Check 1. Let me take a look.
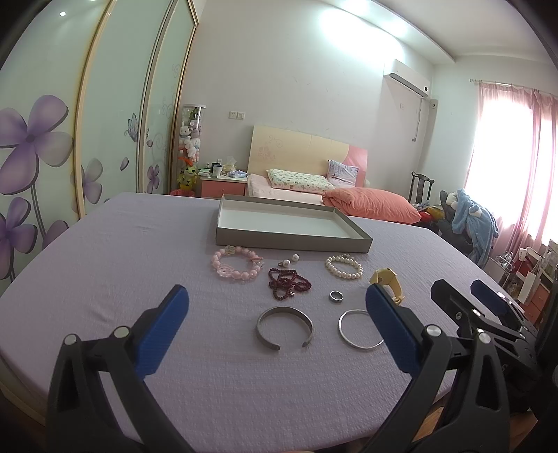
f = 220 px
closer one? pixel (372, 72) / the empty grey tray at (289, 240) the empty grey tray at (289, 240)
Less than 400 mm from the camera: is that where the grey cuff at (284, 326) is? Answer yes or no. yes
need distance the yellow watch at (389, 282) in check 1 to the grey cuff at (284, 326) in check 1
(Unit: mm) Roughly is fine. 213 mm
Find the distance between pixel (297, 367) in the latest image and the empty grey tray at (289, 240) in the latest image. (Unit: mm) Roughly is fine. 243 mm
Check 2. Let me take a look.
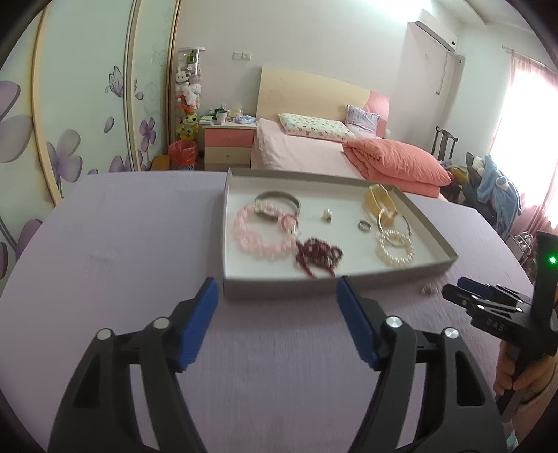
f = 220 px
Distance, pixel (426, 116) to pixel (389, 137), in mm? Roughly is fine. 859 mm
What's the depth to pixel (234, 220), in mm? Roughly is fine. 267 mm
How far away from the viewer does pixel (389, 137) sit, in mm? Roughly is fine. 2177 mm
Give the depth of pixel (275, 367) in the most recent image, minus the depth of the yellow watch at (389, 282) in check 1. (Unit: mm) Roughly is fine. -188 mm
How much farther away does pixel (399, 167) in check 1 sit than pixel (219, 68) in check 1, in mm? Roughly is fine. 948 mm
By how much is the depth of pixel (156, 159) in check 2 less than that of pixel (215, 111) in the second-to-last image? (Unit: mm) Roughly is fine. 509 mm
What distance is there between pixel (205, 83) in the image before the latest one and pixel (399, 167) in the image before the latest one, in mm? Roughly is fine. 2858 mm
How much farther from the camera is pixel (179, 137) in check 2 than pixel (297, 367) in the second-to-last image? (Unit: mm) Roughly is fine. 1578 mm
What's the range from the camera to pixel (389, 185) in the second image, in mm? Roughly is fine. 390 mm
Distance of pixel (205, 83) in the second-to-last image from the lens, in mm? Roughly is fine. 1861 mm
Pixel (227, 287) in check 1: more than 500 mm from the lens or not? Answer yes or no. no
